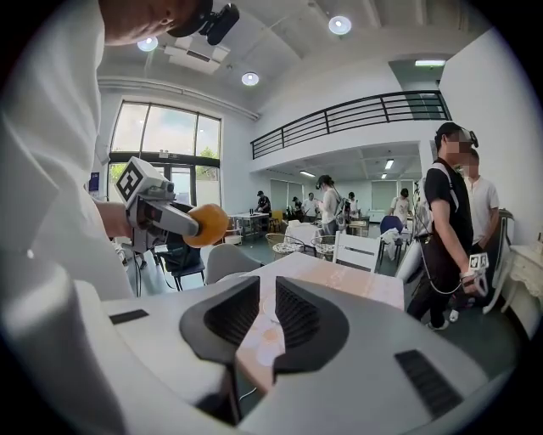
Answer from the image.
Query: depth of the point at x=253, y=150
[meters]
Result: 5.07
Query: What's the straight distance from the point at x=361, y=193 over to the point at x=317, y=149, in meters?
Result: 4.37
Query: When you look at this picture and think about how far things are from the camera, which would you say is nearer, the point at x=218, y=116 or the point at x=361, y=193?
Result: point at x=218, y=116
